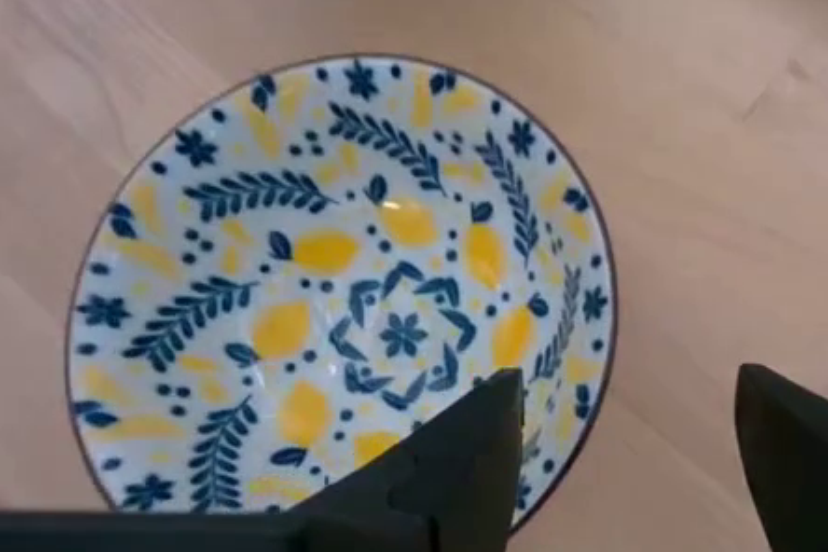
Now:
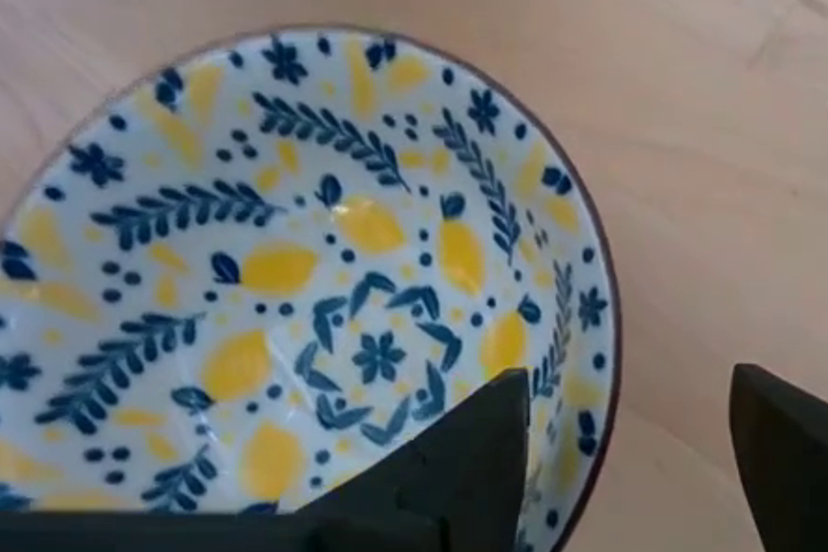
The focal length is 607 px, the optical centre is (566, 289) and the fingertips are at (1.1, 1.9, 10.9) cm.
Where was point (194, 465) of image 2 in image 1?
[240, 410]
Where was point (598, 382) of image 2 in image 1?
[595, 362]
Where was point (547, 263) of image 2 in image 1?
[559, 266]
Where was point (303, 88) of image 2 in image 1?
[371, 103]
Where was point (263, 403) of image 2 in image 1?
[300, 365]
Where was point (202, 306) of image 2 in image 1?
[257, 276]
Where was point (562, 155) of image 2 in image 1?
[583, 180]
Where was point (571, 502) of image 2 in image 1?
[564, 456]
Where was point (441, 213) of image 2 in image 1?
[470, 217]
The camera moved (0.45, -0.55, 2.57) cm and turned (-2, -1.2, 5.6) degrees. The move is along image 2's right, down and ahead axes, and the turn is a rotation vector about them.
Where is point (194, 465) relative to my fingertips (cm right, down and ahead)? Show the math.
In image 1: (240, 410)
Lens distortion: small
Without the rotation = (240, 410) rotated by (2, 1.2, -5.6) degrees = (270, 417)
Parallax in x = 270 - 194 = 76 px
Pixels from centre = 270 - 566 = -296 px
Depth = (focal length × move right - pixels from centre × move ahead) / parallax = (607 × 0.45 - (-296) × 2.57) / 76 = (273.15 - (-760.72)) / 76 = 1033.87 / 76 = 13.6 cm
Right of the camera = (x - centre x) × depth / focal length = (194 - 566) × 13.6 / 607 = -8.3 cm
Down from the camera = (y - centre y) × depth / focal length = (465 - 289) × 13.6 / 607 = 3.9 cm
Offset = (right, down, depth) - fingertips = (-8.3, 3.9, 13.6) - (1.1, 1.9, 10.9) = (-9.4, 2.0, 2.7) cm
Would closing now pinch that exact spot? no
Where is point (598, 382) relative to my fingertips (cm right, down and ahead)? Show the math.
In image 1: (595, 362)
Lens distortion: small
Without the rotation = (595, 362) rotated by (2, 1.2, -5.6) degrees = (614, 337)
Parallax in y = 337 - 382 = -45 px
Pixels from centre = 337 - 289 = 48 px
Depth = (focal length × move down - pixels from centre × move ahead) / parallax = (607 × (-0.55) - 48 × 2.57) / (-45) = (-333.85 - 123.36) / (-45) = -457.21 / (-45) = 10.2 cm
Right of the camera = (x - centre x) × depth / focal length = (598 - 566) × 10.2 / 607 = 0.5 cm
Down from the camera = (y - centre y) × depth / focal length = (382 - 289) × 10.2 / 607 = 1.6 cm
Offset = (right, down, depth) - fingertips = (0.5, 1.6, 10.2) - (1.1, 1.9, 10.9) = (-0.6, -0.3, -0.7) cm
Would closing now pinch that exact spot? yes
